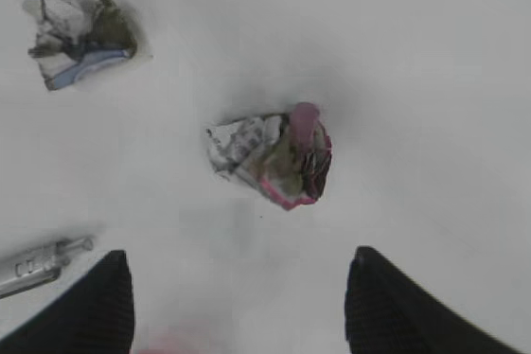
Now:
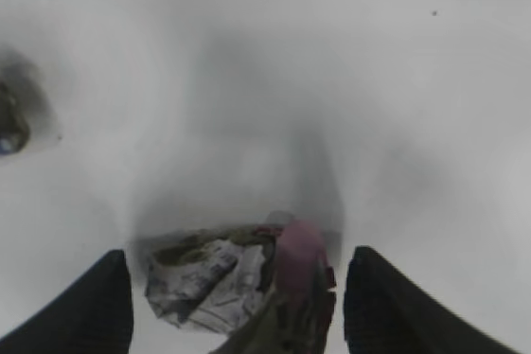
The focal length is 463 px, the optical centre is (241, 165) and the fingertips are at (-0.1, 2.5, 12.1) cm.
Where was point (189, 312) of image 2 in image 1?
[234, 168]
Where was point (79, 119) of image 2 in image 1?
[164, 41]
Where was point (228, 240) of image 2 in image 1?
[258, 117]
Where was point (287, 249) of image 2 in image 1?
[296, 118]
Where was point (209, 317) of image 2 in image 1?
[248, 175]
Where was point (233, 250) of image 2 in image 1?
[261, 124]
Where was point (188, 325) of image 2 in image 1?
[234, 177]
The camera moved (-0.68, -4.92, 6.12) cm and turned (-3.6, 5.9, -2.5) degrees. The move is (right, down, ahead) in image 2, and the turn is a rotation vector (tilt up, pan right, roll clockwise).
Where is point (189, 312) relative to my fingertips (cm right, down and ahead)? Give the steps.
Match in image 1: (234, 168)
Lens distortion: small
Without the rotation = (234, 168) rotated by (3.6, -5.9, 2.5) degrees = (187, 137)
Shift in y = 137 - 312 = -175 px
Pixels from centre = 137 - 165 = -28 px
Depth = (focal length * move down - pixels from centre * move ahead) / shift = (463 * (-4.92) - (-28) * 6.12) / (-175) = (-2277.96 - (-171.36)) / (-175) = -2106.6 / (-175) = 12.0 cm
Right of the camera = (x - centre x) * depth / focal length = (189 - 241) * 12.0 / 463 = -1.3 cm
Down from the camera = (y - centre y) * depth / focal length = (312 - 165) * 12.0 / 463 = 3.8 cm
Offset = (right, down, depth) - fingertips = (-1.3, 3.8, 12.0) - (-0.1, 2.5, 12.1) = (-1.2, 1.3, -0.1) cm
Would closing now pinch that exact spot? maybe
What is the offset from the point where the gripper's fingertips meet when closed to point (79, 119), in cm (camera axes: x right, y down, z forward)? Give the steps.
Match in image 1: (164, 41)
Lens distortion: small
Without the rotation = (164, 41) rotated by (3.6, -5.9, 2.5) degrees = (118, 2)
Shift in y = 2 - 119 = -117 px
Pixels from centre = 2 - 165 = -163 px
Depth = (focal length * move down - pixels from centre * move ahead) / shift = (463 * (-4.92) - (-163) * 6.12) / (-117) = (-2277.96 - (-997.56)) / (-117) = -1280.4 / (-117) = 10.9 cm
Right of the camera = (x - centre x) * depth / focal length = (79 - 241) * 10.9 / 463 = -3.8 cm
Down from the camera = (y - centre y) * depth / focal length = (119 - 165) * 10.9 / 463 = -1.1 cm
Offset = (right, down, depth) - fingertips = (-3.8, -1.1, 10.9) - (-0.1, 2.5, 12.1) = (-3.7, -3.6, -1.2) cm
Would closing now pinch that exact spot? no
